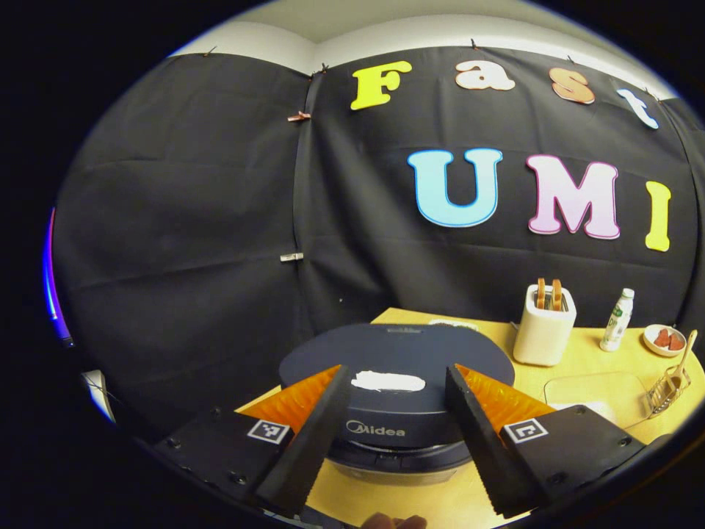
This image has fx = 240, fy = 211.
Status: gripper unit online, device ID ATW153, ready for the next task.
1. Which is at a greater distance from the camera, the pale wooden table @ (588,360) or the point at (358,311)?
The point at (358,311)
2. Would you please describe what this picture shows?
A gripper with two jaws is in front of a table holding kitchen items, with colourful letters on a black cloth backdrop behind it.
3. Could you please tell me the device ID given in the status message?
The device ID is ATW153.
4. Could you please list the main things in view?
Toaster, bottle, bowl, round dark appliance, table, letters, curtain, gripper
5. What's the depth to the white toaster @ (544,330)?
0.351 meters
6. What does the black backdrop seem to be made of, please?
It seems to be made of fabric.
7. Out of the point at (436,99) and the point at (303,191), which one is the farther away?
The point at (303,191)
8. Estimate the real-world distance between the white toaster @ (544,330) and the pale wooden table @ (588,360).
0.225 meters
